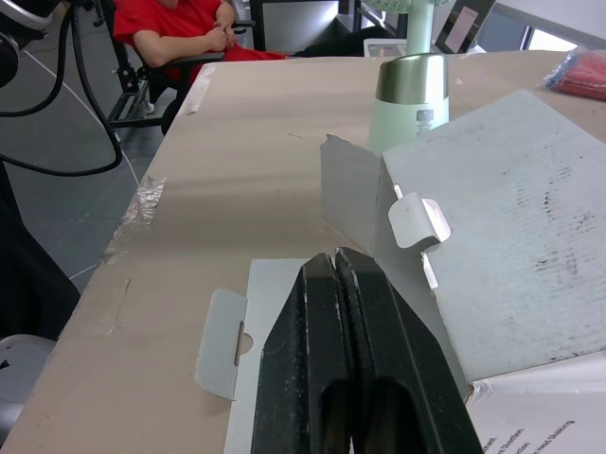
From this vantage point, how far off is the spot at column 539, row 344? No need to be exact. 0.11 meters.
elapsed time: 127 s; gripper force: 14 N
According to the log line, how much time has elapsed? 127 seconds
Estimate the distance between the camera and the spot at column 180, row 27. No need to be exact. 1.10 meters.
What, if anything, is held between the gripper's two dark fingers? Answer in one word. Nothing
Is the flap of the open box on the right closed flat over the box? No, the flap is standing open.
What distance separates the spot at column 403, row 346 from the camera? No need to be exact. 0.06 meters.
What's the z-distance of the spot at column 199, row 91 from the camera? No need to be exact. 0.54 meters.
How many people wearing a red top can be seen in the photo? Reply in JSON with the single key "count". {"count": 1}
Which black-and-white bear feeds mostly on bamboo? The giant panda
